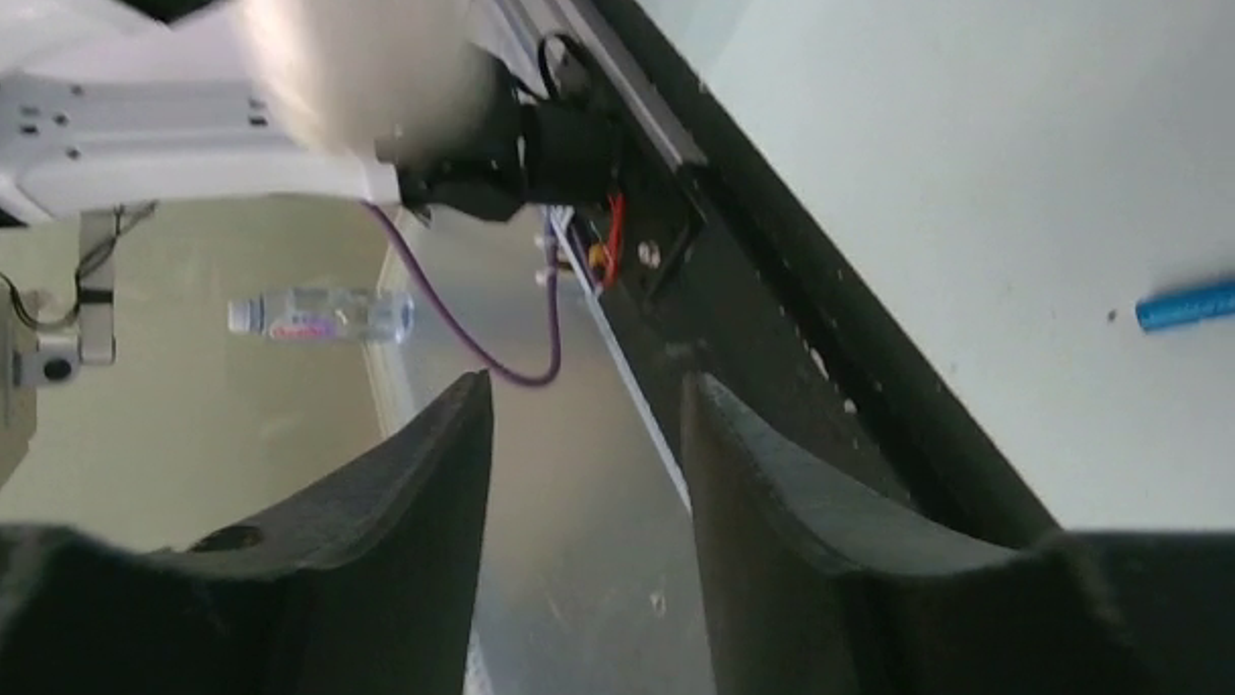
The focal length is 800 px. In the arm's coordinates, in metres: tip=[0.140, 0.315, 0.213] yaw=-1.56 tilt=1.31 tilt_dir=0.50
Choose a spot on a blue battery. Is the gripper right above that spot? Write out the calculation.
Blue battery: pixel (1179, 307)
Going straight down, the gripper lands at: (1135, 385)
Offset right in the picture ~ 0.017 m
Offset up in the picture ~ 0.022 m
Picture right, in the arm's axes = (cos(yaw), sin(yaw)) = (cos(-1.56), sin(-1.56)) = (0.011, -1.000)
Picture up, in the arm's axes = (-sin(yaw), cos(yaw)) = (1.000, 0.011)
Move = offset right * picture right + offset up * picture up = 0.017 * (0.011, -1.000) + 0.022 * (1.000, 0.011) = (0.022, -0.017) m
Target = tip + move = (0.140, 0.315) + (0.022, -0.017) = (0.162, 0.298) m
Length of the move = sqrt(0.022**2 + (-0.017)**2) = 0.028 m
Lined up (within 0.02 m)? 0.028 >= 0.02, so no
